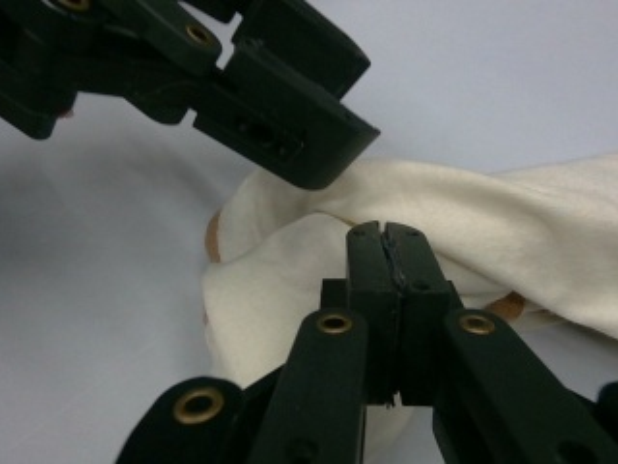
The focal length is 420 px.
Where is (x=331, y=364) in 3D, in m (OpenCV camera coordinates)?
(0.003, 0.019, 0.061)

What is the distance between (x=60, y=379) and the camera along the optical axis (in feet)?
0.465

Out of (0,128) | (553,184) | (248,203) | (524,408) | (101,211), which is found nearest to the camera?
(524,408)

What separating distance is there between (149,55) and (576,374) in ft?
0.499

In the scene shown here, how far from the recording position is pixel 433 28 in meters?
0.240

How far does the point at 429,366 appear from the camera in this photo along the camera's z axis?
77mm

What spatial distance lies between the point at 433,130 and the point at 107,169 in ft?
0.487

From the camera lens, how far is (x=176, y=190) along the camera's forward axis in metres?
0.183

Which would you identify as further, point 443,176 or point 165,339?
point 165,339

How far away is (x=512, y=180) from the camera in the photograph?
9.6 centimetres

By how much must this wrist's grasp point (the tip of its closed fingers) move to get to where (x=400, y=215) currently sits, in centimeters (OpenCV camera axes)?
(0.4, -1.3, -0.6)

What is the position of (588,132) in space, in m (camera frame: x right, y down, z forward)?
(0.132, -0.047, 0.186)

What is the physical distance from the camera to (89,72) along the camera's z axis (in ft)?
0.294

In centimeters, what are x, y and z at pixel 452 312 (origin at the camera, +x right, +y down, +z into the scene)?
(2.6, 1.4, 7.3)

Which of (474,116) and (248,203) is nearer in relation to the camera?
(248,203)

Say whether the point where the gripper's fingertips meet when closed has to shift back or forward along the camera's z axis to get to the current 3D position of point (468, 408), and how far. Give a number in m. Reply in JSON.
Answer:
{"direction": "back", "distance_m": 0.051}

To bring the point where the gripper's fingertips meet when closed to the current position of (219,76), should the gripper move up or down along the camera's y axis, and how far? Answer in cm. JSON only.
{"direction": "up", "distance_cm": 4.5}

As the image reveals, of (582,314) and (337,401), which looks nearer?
(337,401)

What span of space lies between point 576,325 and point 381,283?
0.334 feet

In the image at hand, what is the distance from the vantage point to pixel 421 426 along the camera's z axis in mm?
109

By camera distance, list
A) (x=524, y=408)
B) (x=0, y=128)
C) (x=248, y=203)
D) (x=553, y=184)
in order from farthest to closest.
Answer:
(x=0, y=128) → (x=248, y=203) → (x=553, y=184) → (x=524, y=408)

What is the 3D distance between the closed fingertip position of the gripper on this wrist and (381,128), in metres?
0.103

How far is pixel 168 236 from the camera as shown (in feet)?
0.558

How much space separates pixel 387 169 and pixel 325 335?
55 mm

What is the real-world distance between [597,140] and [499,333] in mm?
167

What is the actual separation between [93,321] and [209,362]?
0.149 ft

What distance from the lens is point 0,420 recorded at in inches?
5.37
